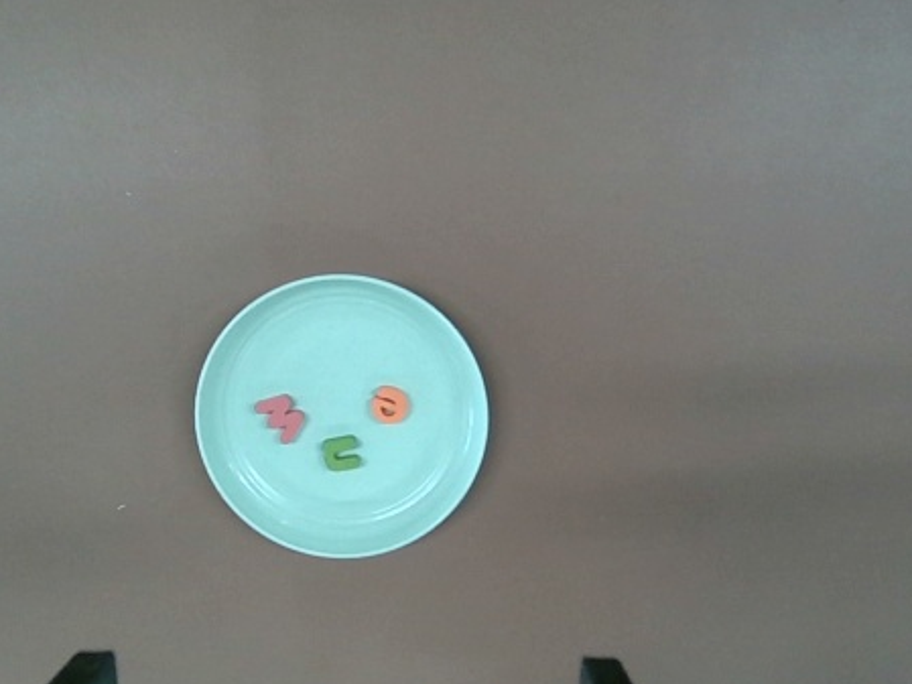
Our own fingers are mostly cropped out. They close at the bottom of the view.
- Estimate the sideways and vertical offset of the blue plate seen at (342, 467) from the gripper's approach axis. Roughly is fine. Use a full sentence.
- In the gripper frame, pointing the fingers straight at the blue plate seen at (342, 467) calls for a shift of 3 cm to the left and 4 cm down.
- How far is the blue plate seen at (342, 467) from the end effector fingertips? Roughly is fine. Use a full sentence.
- The gap from the gripper tips to the blue plate is around 40 cm.
